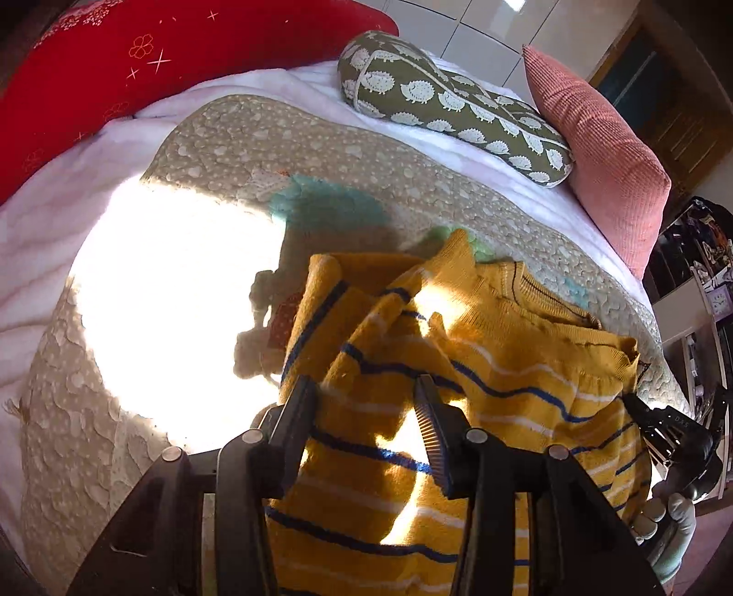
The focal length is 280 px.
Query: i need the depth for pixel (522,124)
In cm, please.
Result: 32.5
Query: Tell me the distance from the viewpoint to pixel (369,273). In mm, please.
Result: 170
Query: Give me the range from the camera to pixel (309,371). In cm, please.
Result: 12.7
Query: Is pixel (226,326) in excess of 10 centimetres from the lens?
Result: Yep.
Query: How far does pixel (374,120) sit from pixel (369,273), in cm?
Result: 26.2
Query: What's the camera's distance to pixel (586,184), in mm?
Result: 340
